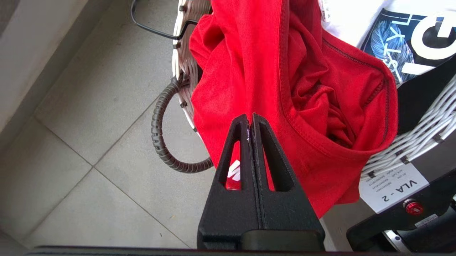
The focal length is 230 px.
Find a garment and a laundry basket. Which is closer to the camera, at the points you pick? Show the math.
Garment: pixel (284, 88), depth: about 19.0 cm
Laundry basket: pixel (420, 139), depth: about 28.5 cm
Comparison: 19.0 < 28.5
Closer: garment
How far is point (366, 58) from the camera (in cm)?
23.1
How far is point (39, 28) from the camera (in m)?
0.434
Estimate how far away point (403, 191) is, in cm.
39.9
